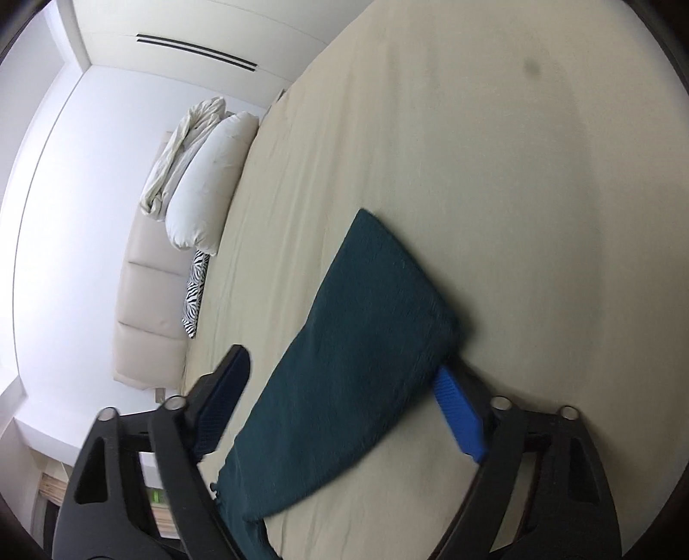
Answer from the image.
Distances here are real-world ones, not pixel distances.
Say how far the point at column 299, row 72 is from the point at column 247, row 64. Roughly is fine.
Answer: 0.5 metres
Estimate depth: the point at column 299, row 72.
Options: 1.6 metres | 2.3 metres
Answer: 1.6 metres
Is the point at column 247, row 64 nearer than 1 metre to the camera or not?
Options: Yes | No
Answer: No
